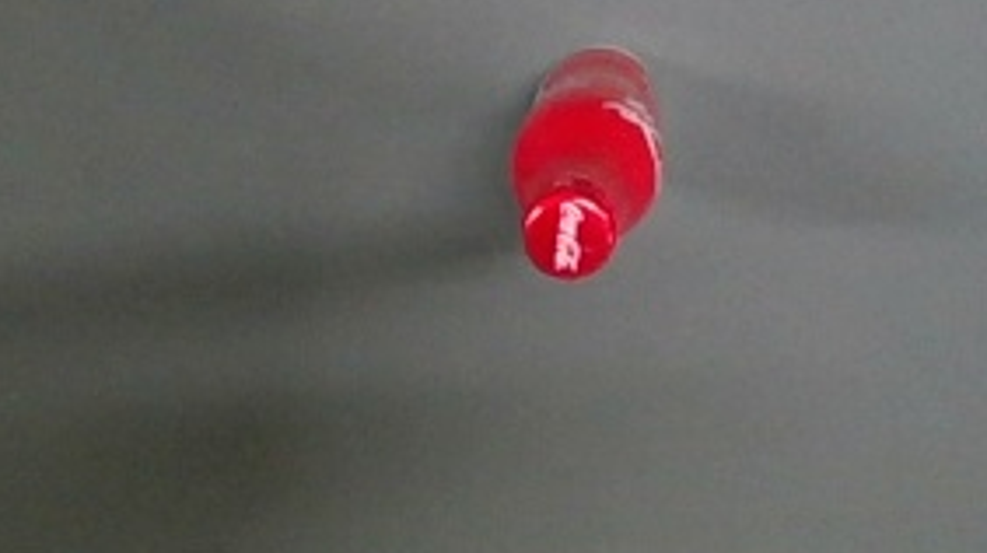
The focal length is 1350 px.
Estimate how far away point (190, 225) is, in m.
0.60
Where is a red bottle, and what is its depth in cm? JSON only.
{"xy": [582, 166], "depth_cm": 41.9}
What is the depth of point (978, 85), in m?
0.56
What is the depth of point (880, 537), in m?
0.61
